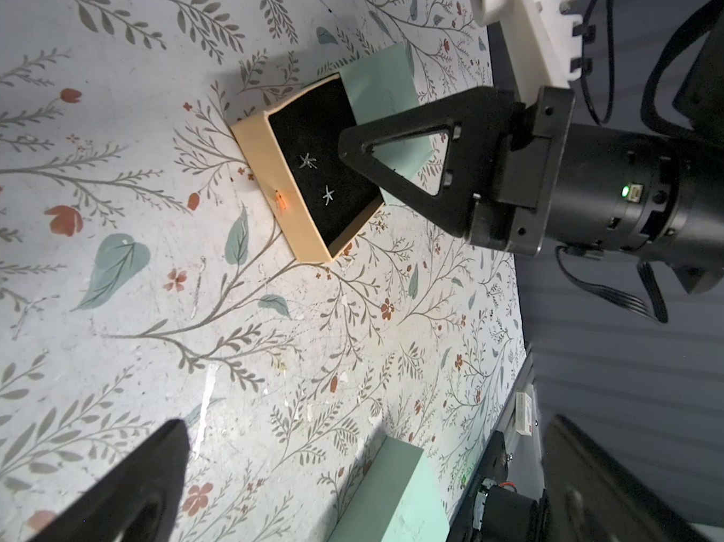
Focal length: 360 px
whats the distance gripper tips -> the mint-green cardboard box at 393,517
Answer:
20.4 cm
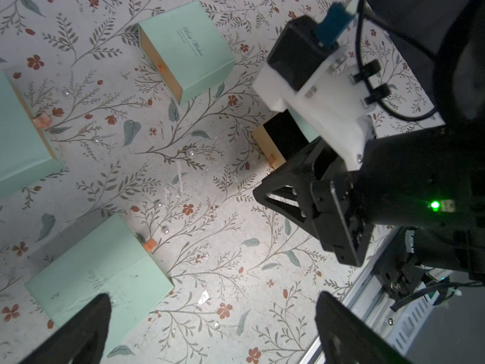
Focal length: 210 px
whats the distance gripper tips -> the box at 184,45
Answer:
26.7 cm
